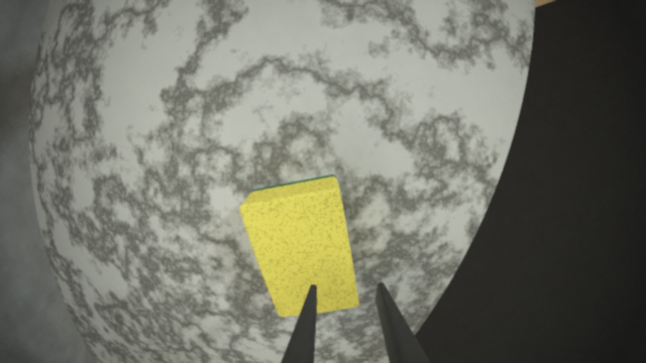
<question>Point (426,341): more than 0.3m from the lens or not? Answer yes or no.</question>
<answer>Yes.</answer>
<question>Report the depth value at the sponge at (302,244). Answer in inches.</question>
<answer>Depth: 7.0in.</answer>
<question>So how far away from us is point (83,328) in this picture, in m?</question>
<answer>0.289m or so.</answer>
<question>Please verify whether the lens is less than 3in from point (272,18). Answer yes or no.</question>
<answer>No.</answer>
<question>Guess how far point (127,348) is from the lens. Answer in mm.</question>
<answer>Point (127,348) sits about 291mm away.</answer>
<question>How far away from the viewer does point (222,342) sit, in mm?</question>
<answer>It's 265mm away.</answer>
